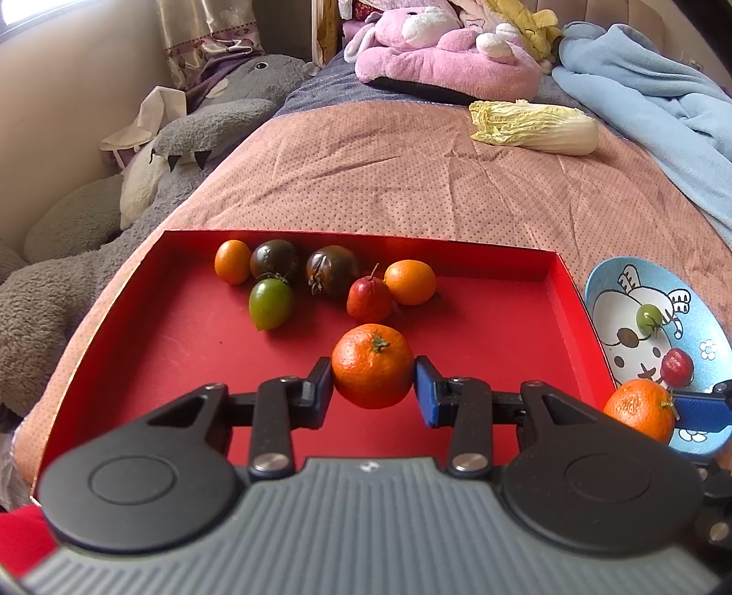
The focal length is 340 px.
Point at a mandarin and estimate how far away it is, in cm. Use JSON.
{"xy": [372, 364], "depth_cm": 13.6}
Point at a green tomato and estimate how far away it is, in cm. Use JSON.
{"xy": [269, 302], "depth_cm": 21.0}
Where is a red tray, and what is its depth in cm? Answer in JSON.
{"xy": [151, 329], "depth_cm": 21.4}
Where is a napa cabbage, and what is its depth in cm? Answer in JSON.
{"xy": [535, 125], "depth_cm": 41.3}
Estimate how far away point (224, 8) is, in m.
0.938
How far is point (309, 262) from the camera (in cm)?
23.3
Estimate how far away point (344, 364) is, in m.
0.140
